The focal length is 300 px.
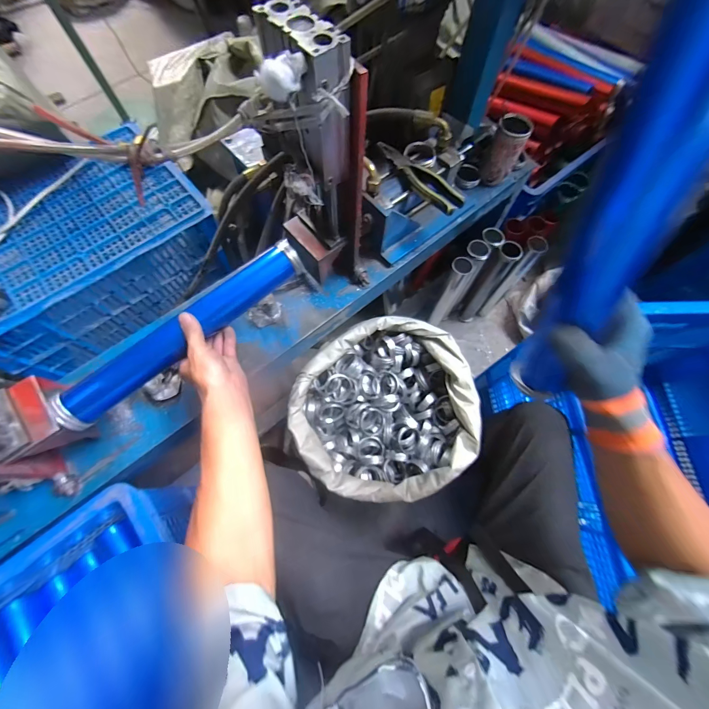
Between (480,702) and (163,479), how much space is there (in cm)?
82.8

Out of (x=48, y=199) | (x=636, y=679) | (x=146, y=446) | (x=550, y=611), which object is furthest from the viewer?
(x=48, y=199)

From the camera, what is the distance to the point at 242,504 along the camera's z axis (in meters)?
0.323

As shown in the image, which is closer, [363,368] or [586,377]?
[586,377]

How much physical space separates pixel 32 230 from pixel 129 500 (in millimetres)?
733

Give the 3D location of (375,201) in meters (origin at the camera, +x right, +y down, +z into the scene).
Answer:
(0.035, -0.258, 0.510)

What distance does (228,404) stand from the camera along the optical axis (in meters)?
0.368

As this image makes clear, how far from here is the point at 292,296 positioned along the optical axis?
0.559 m

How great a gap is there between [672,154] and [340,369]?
56.9 centimetres

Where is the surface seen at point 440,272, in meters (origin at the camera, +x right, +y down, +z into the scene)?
(0.289, -0.278, 1.018)

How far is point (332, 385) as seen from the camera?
65.1 cm

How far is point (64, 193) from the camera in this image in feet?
2.505

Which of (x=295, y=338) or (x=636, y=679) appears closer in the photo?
(x=636, y=679)

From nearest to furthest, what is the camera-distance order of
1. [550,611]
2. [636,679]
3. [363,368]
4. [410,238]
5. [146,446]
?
[636,679], [550,611], [146,446], [410,238], [363,368]

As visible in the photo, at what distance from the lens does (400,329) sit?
628mm

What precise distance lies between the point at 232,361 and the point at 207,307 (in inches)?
3.27

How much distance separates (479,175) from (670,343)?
58.6 centimetres

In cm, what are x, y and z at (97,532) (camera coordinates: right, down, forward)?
(-40.8, 28.3, 48.0)

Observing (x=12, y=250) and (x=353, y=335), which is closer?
(x=353, y=335)

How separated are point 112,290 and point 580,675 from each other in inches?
39.67

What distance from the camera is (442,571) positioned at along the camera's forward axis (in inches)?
17.50

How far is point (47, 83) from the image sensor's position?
4.501ft

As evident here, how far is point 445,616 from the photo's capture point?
15.66 inches
